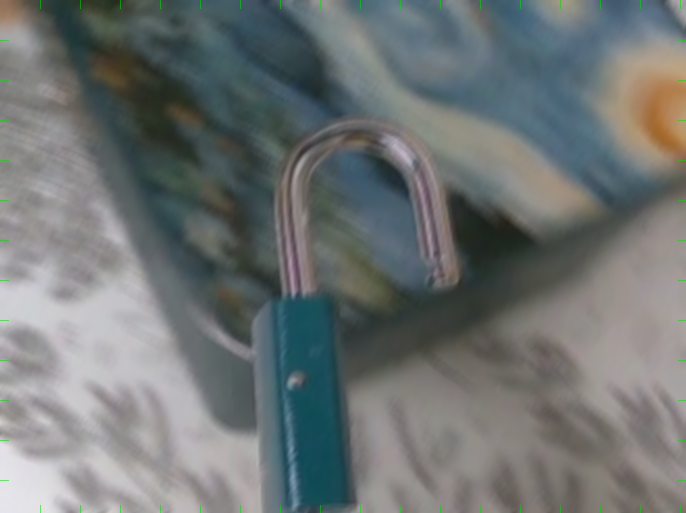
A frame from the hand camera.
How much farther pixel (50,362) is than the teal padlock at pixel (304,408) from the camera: 0.113 m.
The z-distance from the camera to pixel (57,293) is 0.215 m.
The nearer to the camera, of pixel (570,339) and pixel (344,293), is pixel (344,293).
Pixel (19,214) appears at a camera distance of 0.222 m.
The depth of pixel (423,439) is 0.216 m.
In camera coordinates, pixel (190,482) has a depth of 0.201 m.
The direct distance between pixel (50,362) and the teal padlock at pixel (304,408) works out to 0.134 m.
